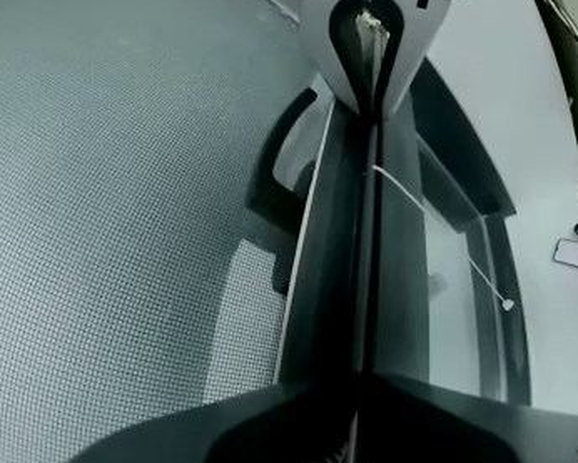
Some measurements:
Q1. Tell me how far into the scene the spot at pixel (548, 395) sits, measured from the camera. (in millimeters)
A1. About 341 millimetres

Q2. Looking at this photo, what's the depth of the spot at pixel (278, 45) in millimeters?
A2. About 319 millimetres

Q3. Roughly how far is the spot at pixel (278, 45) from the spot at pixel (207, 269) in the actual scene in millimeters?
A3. About 317 millimetres

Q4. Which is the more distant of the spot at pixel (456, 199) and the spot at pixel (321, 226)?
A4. The spot at pixel (456, 199)

